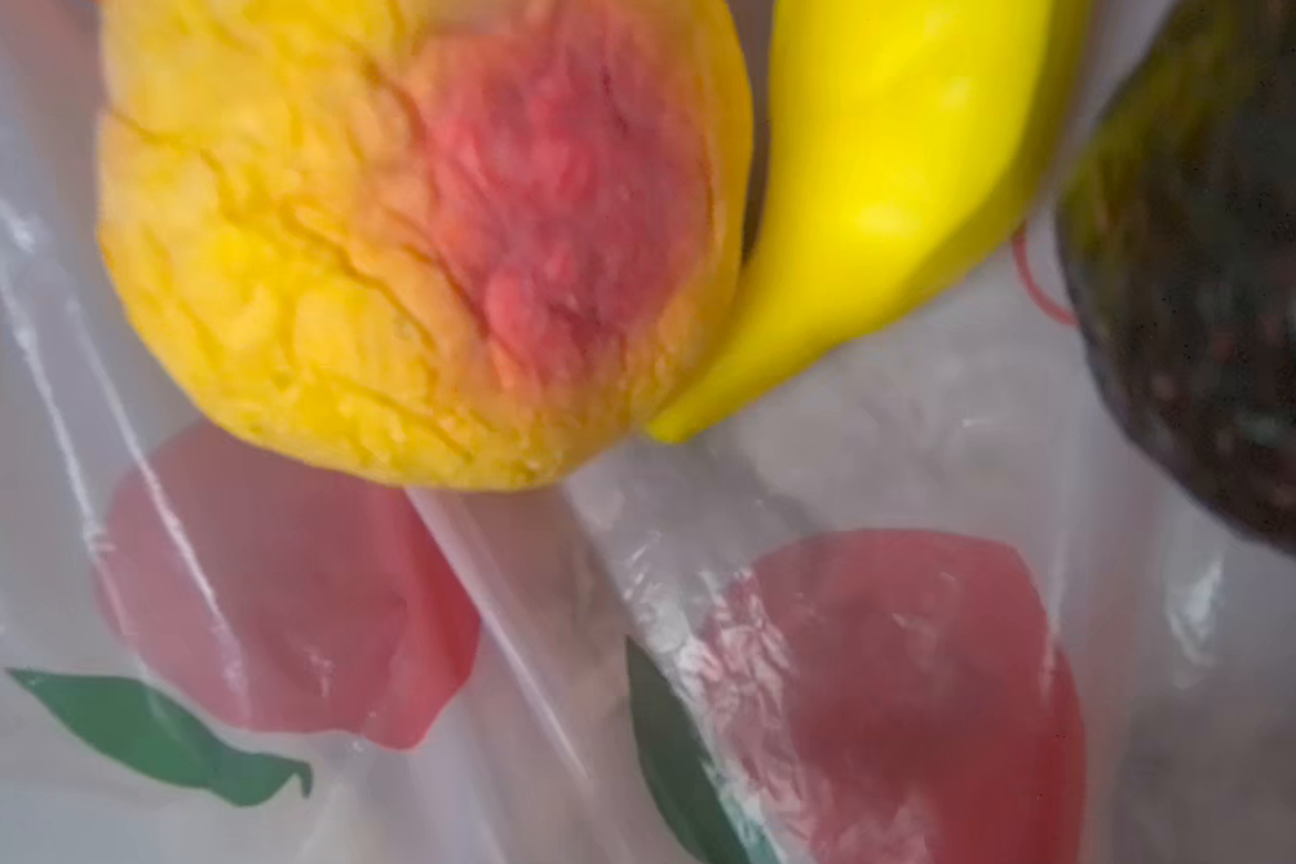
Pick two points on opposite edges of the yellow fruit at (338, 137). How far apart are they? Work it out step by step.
Real size ≈ 6.2 cm
Edges: (98, 137), (750, 137)
Apparent size = 750 - 98 = 652 px
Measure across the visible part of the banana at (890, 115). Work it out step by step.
Real size ≈ 3.1 cm
Edges: (770, 92), (1053, 148)
Apparent size = sqrt((1053 - 770)^2 + (148 - 92)^2) = 288 px
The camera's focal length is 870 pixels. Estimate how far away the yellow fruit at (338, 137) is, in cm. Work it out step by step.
Depth = focal length * real size / apparent size = 870 * 6.2 / 652 = 8.3 cm
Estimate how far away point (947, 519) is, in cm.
11.3
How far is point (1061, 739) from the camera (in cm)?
11.1
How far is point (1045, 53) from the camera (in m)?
0.09
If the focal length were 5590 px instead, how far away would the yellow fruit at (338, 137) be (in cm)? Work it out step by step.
Depth = focal length * real size / apparent size = 5590 * 6.2 / 652 = 53.2 cm
